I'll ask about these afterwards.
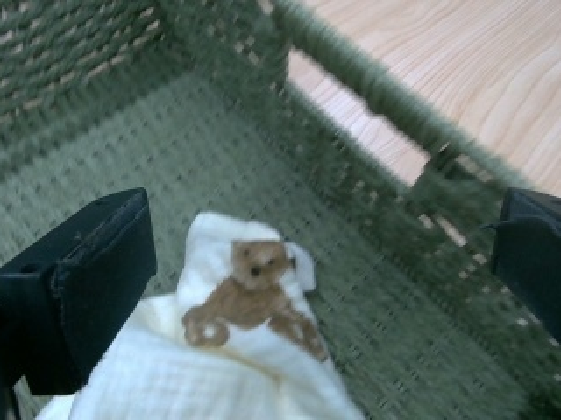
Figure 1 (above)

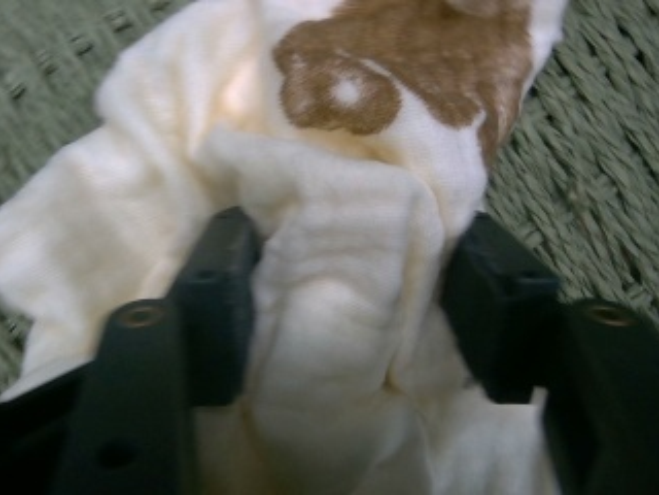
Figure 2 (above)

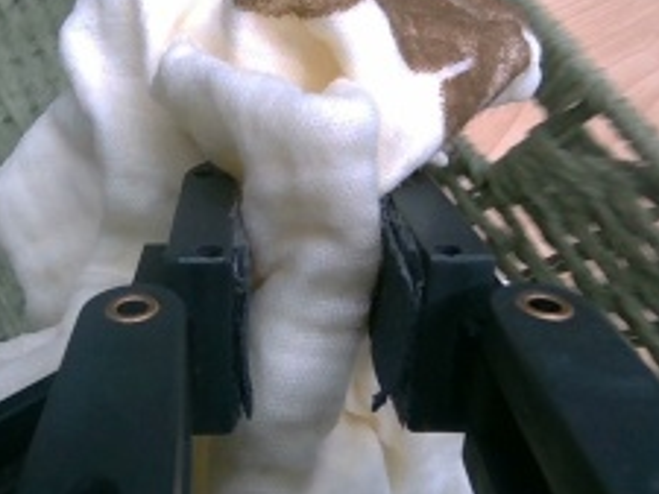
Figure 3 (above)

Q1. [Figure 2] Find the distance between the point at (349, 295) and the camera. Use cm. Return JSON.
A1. {"result_cm": 9.4}

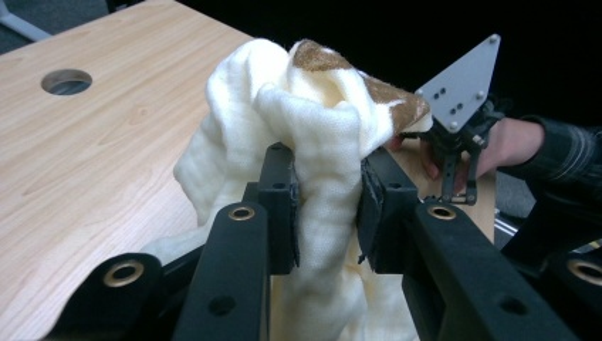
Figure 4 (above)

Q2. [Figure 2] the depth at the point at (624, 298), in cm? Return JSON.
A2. {"result_cm": 11.5}

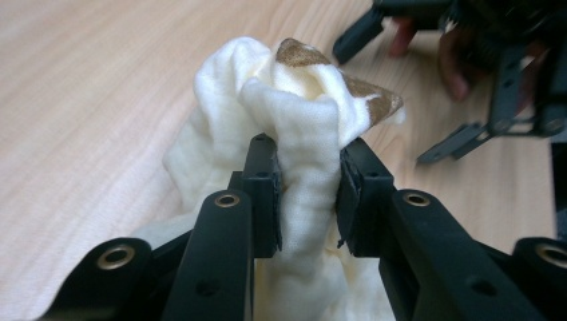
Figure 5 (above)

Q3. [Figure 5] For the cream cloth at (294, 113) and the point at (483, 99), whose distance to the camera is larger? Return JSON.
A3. {"result": "point at (483, 99)"}

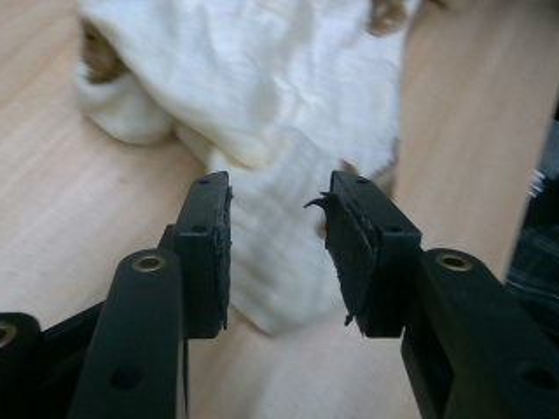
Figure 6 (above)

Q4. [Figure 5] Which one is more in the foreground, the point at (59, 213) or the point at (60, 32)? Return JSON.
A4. {"result": "point at (59, 213)"}

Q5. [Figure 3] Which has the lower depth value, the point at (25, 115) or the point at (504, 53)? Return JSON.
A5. {"result": "point at (504, 53)"}

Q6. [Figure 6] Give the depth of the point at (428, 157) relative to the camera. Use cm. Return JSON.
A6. {"result_cm": 19.7}

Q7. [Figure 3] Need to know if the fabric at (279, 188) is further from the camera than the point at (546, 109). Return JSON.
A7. {"result": false}

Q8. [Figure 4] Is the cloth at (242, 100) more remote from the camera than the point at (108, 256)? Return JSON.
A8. {"result": false}

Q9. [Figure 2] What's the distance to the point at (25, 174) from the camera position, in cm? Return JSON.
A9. {"result_cm": 10.4}

